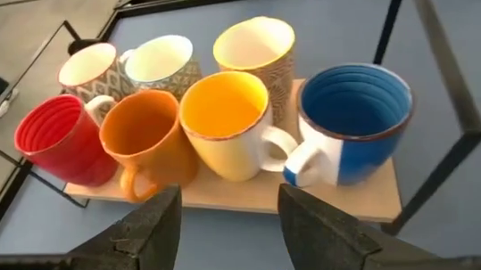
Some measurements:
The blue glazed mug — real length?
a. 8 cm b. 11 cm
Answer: b. 11 cm
